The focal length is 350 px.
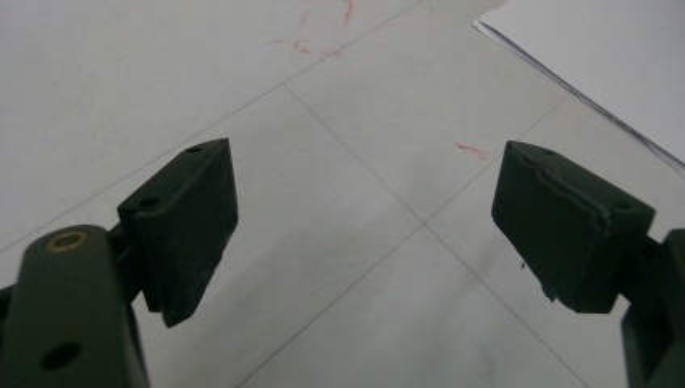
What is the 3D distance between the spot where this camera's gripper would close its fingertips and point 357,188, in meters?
0.035

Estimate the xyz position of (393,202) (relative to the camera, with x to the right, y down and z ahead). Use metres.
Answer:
(0.020, 0.003, 0.141)

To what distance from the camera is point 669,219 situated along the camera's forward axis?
0.456ft

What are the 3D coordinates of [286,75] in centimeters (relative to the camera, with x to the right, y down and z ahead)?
(-2.7, -5.7, 16.8)

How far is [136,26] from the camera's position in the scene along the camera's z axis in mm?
180

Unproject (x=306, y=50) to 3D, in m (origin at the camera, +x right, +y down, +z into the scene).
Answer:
(-0.018, -0.072, 0.175)

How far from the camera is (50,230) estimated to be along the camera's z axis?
131 mm

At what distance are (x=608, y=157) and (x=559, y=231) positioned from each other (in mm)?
102

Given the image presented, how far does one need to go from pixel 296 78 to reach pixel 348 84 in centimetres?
2.5

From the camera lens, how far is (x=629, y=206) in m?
0.068

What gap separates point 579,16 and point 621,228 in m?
0.175

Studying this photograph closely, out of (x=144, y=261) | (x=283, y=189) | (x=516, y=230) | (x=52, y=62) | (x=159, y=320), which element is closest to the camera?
(x=144, y=261)

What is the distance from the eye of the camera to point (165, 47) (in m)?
0.174

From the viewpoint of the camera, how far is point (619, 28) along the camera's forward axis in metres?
0.185

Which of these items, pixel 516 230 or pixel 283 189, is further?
pixel 283 189

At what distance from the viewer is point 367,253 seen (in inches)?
5.18

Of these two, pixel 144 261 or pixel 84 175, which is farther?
pixel 84 175

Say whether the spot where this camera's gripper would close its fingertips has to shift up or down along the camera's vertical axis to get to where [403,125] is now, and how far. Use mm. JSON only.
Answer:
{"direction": "up", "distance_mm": 26}

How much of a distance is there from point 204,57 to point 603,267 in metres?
0.178

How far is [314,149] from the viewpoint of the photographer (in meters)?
0.150

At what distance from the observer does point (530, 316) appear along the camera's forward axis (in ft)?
0.403

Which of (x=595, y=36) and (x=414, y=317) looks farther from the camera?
(x=595, y=36)

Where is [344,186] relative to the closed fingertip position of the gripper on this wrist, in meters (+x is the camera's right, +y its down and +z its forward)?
(-0.004, 0.002, 0.036)

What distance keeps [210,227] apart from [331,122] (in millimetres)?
86

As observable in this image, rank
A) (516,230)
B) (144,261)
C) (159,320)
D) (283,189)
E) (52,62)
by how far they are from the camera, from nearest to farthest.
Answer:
(144,261), (516,230), (159,320), (283,189), (52,62)

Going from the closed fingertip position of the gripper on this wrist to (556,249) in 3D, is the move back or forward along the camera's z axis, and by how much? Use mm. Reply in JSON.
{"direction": "back", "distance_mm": 28}

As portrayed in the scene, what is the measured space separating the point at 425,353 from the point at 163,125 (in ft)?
0.460
